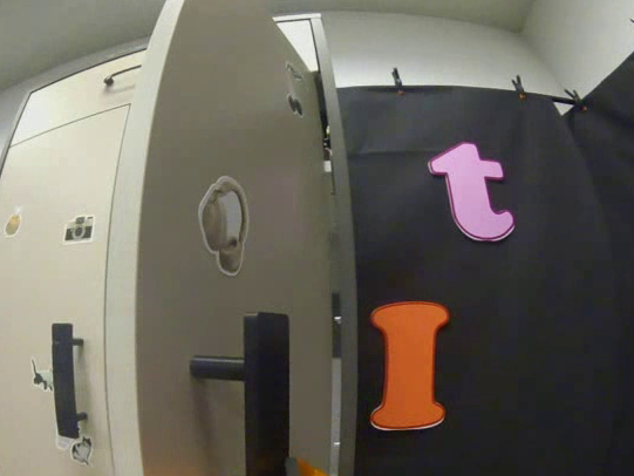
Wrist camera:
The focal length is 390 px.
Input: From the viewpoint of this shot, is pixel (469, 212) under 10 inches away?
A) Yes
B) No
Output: B)
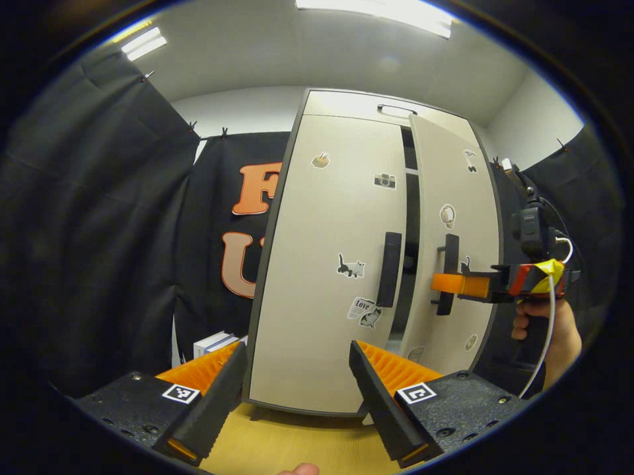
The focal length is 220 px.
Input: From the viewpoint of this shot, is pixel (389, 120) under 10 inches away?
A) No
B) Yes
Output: A)
